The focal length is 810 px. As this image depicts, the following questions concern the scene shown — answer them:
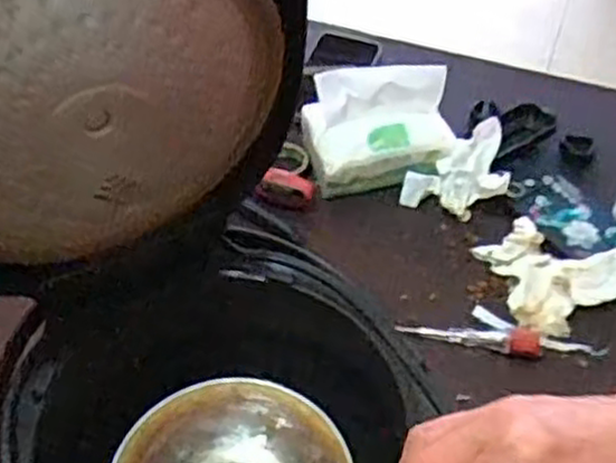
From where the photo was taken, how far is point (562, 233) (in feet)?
2.61

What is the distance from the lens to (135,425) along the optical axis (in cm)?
59.5

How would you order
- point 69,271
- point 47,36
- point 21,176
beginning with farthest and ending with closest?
point 69,271 → point 21,176 → point 47,36

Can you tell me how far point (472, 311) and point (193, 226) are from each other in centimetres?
30.2

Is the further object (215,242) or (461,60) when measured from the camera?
(461,60)

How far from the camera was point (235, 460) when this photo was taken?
23.59 inches

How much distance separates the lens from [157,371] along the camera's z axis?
604 millimetres

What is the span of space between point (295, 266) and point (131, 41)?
20.9cm

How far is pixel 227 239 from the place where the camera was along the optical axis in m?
0.59

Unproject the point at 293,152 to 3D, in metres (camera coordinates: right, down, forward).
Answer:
(-0.016, -0.085, 0.880)

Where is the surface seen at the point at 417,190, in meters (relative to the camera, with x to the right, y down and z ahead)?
(0.111, -0.041, 0.824)

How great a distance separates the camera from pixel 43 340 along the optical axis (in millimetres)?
549

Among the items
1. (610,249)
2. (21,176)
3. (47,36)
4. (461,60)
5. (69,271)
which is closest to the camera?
(47,36)

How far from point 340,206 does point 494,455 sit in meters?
0.48

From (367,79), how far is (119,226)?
0.35 metres

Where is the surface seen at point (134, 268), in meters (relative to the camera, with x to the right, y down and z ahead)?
(-0.122, 0.027, 0.574)

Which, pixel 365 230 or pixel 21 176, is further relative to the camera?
pixel 365 230

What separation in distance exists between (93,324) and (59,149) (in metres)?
0.15

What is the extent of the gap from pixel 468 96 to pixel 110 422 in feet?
1.83

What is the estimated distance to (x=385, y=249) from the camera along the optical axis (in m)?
0.79

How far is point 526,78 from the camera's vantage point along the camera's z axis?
94.9 cm

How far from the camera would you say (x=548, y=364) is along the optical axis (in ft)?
2.36
